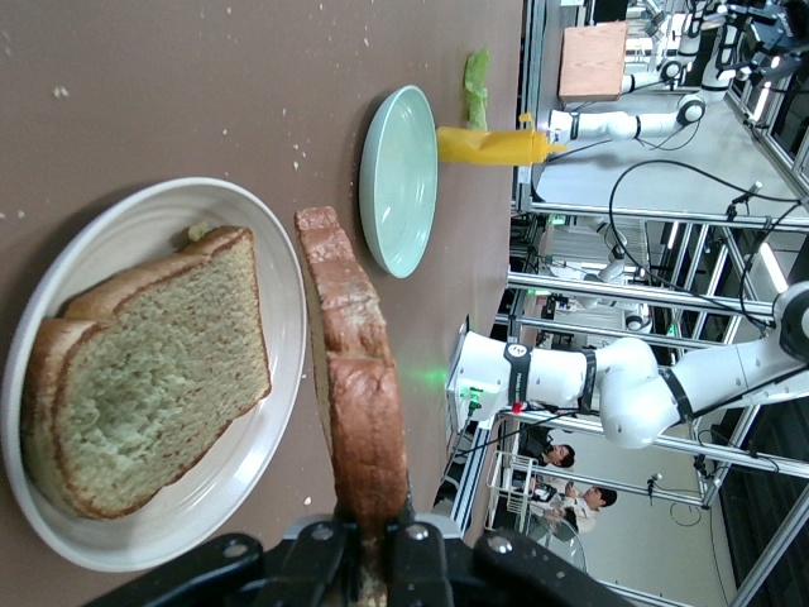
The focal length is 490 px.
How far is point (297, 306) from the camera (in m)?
0.340
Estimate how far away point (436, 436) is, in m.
0.928
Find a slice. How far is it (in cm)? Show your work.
Position in the image: (153, 361)
Edge pixels: (23, 453), (258, 312)
Size in pixels = √((258 − 23)² + (453 − 312)²) = 274 px
True size ≈ 13.6 cm
Depth = focal length × true size / size in pixels = 490 × 13.6 / 274 = 24.3 cm
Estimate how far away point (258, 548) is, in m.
0.111
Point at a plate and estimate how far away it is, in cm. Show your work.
Position in the image: (133, 233)
Edge pixels: (77, 563), (229, 183)
Size in pixels = √((229 − 77)² + (563 − 183)²) = 409 px
True size ≈ 18.2 cm
Depth = focal length × true size / size in pixels = 490 × 18.2 / 409 = 21.8 cm
